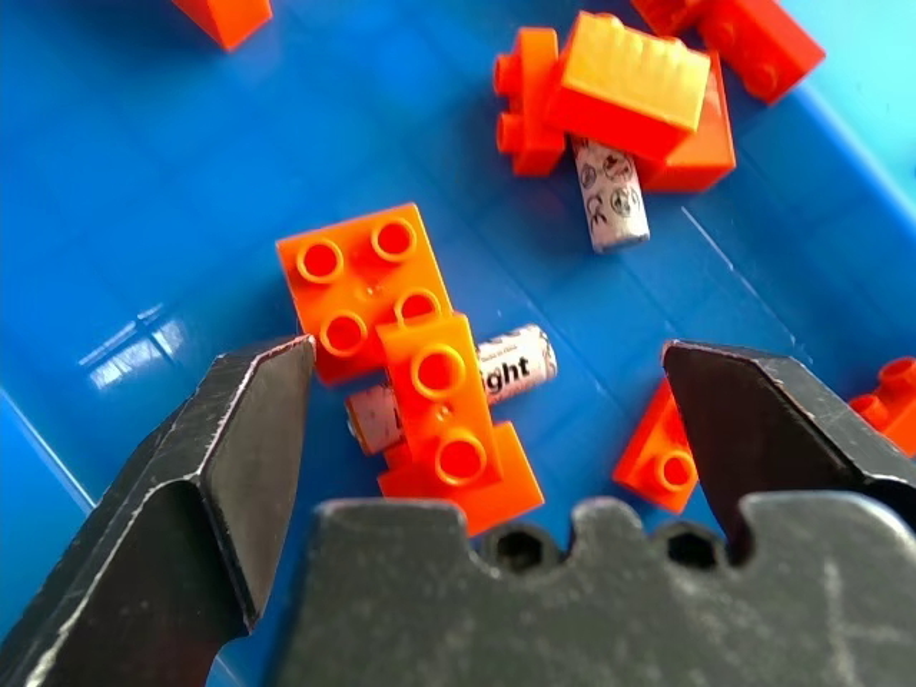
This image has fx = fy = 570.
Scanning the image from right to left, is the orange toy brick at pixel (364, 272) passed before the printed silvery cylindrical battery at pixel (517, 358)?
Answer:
No.
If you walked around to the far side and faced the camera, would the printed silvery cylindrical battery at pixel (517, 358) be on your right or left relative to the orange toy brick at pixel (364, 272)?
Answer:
Left.
